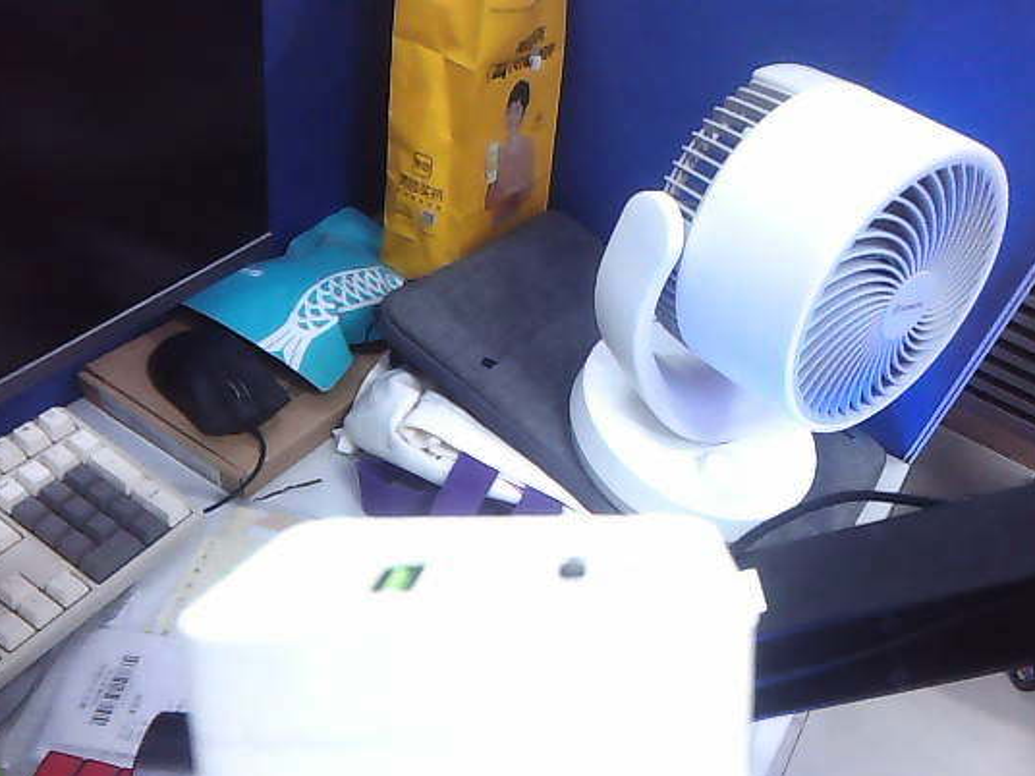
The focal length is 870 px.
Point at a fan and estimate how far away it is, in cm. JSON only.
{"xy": [811, 251], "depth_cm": 47.5}
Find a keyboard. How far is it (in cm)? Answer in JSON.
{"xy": [64, 522], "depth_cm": 57.5}
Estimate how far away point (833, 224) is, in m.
0.470
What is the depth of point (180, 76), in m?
0.478
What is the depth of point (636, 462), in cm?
64.3
